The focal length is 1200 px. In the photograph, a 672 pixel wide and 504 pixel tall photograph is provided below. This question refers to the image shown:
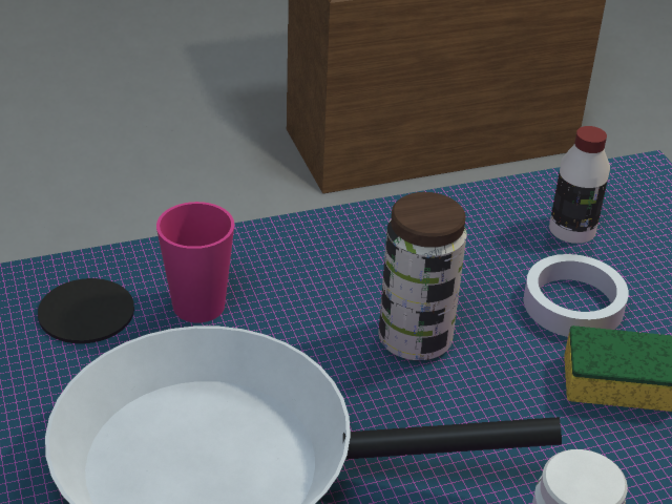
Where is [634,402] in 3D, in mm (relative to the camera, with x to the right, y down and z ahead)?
(263, 133, 1047)

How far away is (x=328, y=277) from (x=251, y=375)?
168mm

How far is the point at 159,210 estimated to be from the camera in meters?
2.72

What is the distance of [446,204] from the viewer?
3.385ft

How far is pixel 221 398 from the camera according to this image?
103.9 cm

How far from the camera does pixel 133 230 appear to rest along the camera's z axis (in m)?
2.66

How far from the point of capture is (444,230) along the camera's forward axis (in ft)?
3.29

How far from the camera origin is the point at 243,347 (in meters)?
1.05

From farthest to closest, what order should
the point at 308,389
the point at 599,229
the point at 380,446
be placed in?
the point at 599,229 → the point at 308,389 → the point at 380,446

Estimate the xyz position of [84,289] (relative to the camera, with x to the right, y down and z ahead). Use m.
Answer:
(-0.239, 0.035, 1.145)

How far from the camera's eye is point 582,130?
118.8 centimetres

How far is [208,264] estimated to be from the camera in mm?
1069

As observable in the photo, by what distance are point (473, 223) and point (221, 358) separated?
1.128 ft

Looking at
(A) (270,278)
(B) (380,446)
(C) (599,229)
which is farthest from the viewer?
(C) (599,229)

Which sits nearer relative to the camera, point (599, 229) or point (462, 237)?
point (462, 237)

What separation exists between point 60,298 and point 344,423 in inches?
12.93

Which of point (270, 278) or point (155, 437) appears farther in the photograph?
point (270, 278)

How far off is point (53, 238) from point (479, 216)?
155.7cm

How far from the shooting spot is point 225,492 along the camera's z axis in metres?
0.96

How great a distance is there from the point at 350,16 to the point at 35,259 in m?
1.47

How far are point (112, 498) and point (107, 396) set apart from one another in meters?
0.10

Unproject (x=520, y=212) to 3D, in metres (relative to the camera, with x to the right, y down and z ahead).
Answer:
(0.197, -0.042, 1.277)
